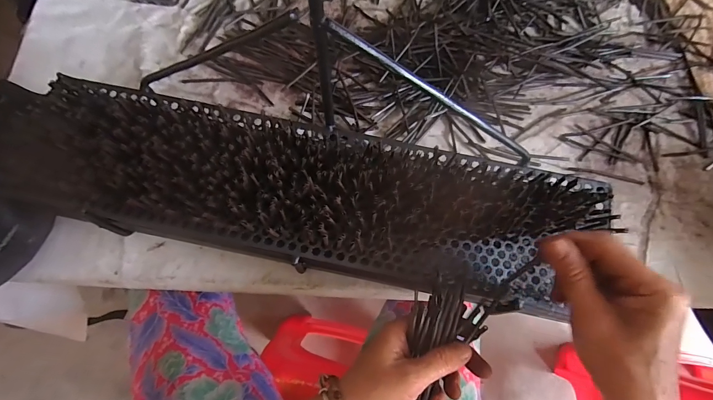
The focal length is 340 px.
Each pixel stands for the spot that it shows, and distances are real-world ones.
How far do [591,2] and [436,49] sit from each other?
0.929 ft

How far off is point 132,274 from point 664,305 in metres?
0.480

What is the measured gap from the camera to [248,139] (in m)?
0.330

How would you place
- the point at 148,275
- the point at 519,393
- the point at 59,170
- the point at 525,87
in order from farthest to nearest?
the point at 519,393 > the point at 525,87 > the point at 148,275 > the point at 59,170

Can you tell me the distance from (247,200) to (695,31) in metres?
0.691

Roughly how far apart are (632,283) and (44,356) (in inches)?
47.87

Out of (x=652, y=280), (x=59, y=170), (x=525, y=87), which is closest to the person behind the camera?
(x=652, y=280)

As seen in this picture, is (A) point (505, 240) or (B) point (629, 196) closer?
(A) point (505, 240)

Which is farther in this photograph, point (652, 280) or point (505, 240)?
point (505, 240)

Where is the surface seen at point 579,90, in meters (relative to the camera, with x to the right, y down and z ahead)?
(0.316, -0.155, 0.488)

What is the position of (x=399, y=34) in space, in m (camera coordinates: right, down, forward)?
(0.061, -0.234, 0.485)

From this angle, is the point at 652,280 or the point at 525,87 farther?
the point at 525,87

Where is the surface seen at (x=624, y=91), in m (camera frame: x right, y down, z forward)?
(0.381, -0.155, 0.489)

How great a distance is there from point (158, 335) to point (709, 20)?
0.916 meters

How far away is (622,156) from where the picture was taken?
0.457 m

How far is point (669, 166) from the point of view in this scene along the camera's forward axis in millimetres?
453

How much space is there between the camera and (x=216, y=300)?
508 mm

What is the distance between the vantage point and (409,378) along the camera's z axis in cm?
25.7

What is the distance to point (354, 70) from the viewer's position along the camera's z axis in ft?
1.603

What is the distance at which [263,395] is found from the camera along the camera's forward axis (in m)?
0.428

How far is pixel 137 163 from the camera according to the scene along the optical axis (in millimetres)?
316

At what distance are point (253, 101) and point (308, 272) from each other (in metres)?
0.252

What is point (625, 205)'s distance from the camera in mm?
436
